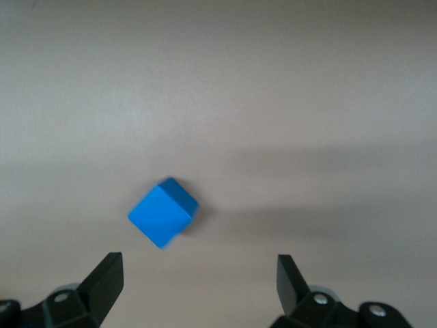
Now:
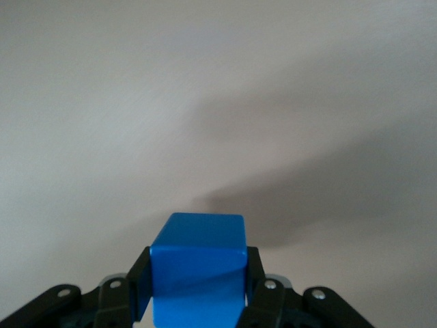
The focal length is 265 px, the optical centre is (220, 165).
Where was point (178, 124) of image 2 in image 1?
[132, 155]
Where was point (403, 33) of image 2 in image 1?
[283, 146]
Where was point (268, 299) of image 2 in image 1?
on the gripper
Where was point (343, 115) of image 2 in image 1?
[236, 183]
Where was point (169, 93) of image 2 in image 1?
[133, 134]
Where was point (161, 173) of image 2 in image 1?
[111, 183]
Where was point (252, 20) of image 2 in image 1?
[197, 108]
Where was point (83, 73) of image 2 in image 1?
[81, 102]
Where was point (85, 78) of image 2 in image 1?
[81, 106]
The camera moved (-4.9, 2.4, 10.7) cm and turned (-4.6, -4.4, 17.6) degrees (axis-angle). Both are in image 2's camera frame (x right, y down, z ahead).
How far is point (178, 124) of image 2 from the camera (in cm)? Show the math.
Same point in image 1: (132, 155)
Lens distortion: small
Without the rotation = (132, 155) rotated by (4.6, 4.4, -17.6) degrees = (151, 158)
Shift in y = 158 − 124 = 34 px
Pixels from centre = 158 − 165 = -7 px
Depth = (focal length × move down − pixels from centre × move ahead) / shift = (265 × 2.4 − (-7) × 10.7) / 34 = (636 − (-74.9)) / 34 = 710.9 / 34 = 20.9 cm
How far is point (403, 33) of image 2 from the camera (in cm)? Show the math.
Same point in image 1: (283, 146)
Lens distortion: small
Without the rotation = (283, 146) rotated by (4.6, 4.4, -17.6) degrees = (293, 102)
Shift in x = 293 − 403 = -110 px
Pixels from centre = 293 − 220 = 73 px
Depth = (focal length × move right − pixels from centre × move ahead) / shift = (265 × (-4.9) − 73 × 10.7) / (-110) = (-1298.5 − 781.1) / (-110) = -2079.6 / (-110) = 18.9 cm
